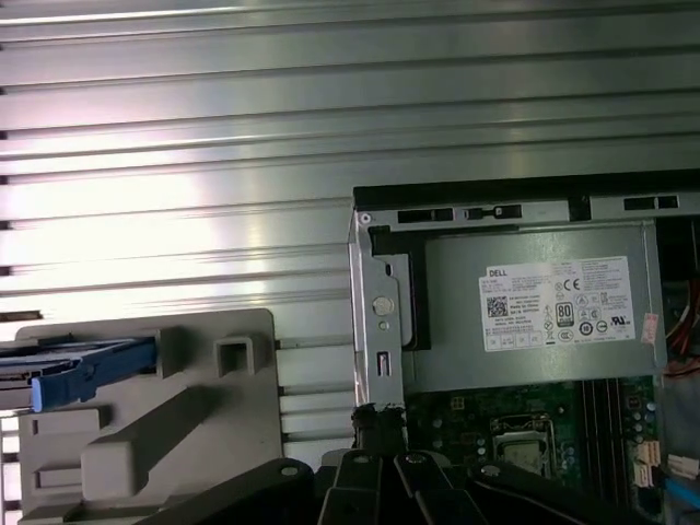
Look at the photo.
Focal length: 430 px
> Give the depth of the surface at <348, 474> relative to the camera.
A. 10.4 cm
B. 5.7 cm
A. 10.4 cm
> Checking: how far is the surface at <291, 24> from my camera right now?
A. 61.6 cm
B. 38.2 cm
B. 38.2 cm
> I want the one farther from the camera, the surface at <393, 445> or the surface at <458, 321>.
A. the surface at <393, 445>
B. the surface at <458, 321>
B. the surface at <458, 321>
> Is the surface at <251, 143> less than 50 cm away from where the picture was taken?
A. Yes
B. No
A. Yes
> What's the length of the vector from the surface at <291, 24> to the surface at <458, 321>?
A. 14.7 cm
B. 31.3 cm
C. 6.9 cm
B. 31.3 cm
